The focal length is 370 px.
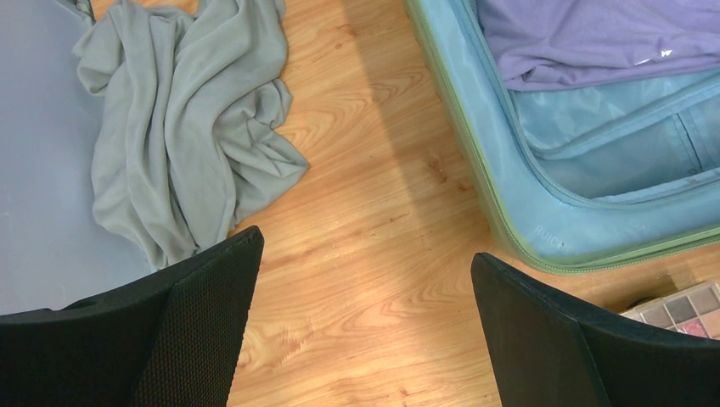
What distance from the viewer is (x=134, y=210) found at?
357 mm

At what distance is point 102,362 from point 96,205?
385mm

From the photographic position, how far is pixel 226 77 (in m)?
0.359

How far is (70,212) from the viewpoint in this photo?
389 millimetres

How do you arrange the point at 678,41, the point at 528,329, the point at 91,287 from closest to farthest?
the point at 528,329 → the point at 678,41 → the point at 91,287

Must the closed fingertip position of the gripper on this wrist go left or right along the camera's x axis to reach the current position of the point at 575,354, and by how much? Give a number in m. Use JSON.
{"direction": "right", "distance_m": 0.044}

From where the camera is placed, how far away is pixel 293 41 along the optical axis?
40.7 centimetres

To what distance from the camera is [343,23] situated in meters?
0.400

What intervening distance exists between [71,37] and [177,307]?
0.574m

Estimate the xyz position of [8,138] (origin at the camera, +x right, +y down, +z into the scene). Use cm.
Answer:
(-34.8, -6.7, 35.3)

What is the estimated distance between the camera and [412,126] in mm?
377

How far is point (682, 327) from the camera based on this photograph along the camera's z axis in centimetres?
29.0

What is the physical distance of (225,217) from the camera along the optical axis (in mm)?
368

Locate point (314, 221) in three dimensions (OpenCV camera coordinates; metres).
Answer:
(-0.054, 0.015, 0.385)

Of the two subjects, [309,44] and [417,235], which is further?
[309,44]

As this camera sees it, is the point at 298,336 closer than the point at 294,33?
Yes

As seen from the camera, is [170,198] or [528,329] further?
[170,198]

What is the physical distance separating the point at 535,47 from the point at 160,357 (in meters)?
0.381

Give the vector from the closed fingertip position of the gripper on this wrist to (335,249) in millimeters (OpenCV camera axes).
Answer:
(-31, 25, 229)

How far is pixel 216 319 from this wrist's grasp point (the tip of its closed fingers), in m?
0.061

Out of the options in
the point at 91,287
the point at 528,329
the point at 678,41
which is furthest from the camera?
the point at 91,287

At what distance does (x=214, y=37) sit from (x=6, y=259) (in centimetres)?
27.2

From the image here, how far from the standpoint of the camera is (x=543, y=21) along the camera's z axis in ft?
1.145

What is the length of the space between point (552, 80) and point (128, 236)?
44.6cm

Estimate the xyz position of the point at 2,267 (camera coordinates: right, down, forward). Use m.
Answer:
(-0.310, 0.051, 0.309)

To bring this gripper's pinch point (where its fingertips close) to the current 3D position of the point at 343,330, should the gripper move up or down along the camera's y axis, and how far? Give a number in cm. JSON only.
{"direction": "down", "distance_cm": 10.6}

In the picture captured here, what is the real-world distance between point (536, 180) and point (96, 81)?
466 mm
